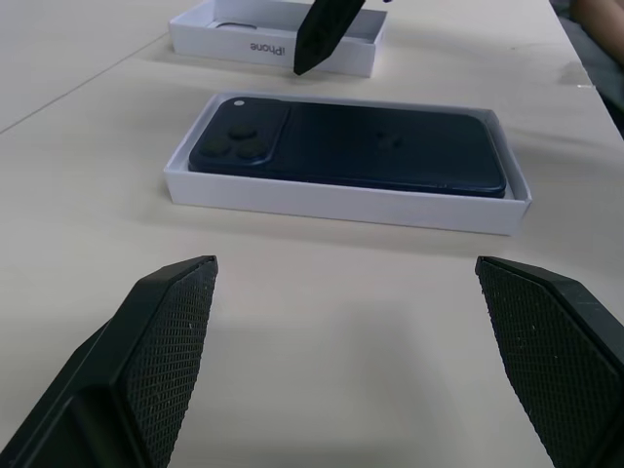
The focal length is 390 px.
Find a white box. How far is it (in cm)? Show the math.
Position in the image: (341, 201)
Opposite edges: (180, 143), (522, 175)
Span in the image = √((522 - 180)² + (175 - 143)²) = 343 px
True span ≈ 17.2 cm
Distance = focal length × true span / span in the image = 390 × 17.2 / 343 = 19.6 cm
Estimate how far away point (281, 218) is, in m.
0.19
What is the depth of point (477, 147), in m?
0.20
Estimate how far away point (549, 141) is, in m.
0.24
